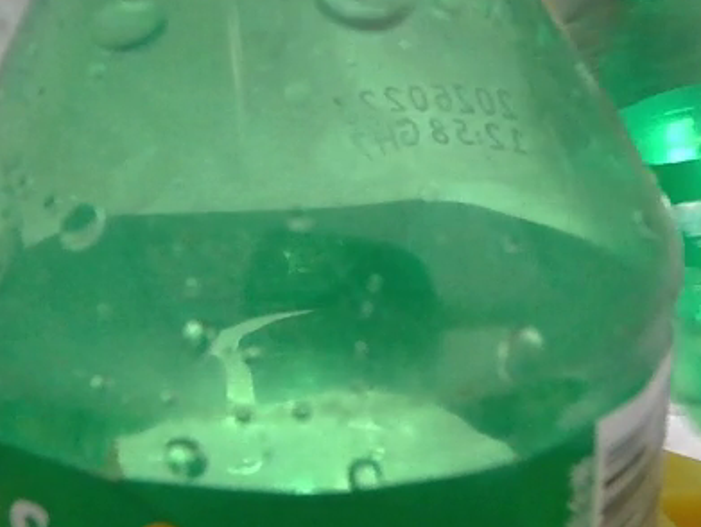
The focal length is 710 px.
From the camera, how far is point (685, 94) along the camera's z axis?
0.180 m

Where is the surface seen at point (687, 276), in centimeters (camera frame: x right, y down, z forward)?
(9.2, 0.3, 19.8)

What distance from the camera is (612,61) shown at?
0.195m

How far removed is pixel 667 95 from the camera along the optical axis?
182 millimetres

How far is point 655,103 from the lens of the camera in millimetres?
184

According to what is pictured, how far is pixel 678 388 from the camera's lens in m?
0.227

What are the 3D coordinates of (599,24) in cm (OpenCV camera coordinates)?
(7.3, -7.0, 20.4)

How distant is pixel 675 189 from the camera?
0.185m

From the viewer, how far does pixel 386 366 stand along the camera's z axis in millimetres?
39

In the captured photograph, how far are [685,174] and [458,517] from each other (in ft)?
0.559

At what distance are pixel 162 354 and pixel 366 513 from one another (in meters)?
0.014

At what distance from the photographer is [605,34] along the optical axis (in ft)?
0.659

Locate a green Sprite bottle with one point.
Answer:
(298, 221)
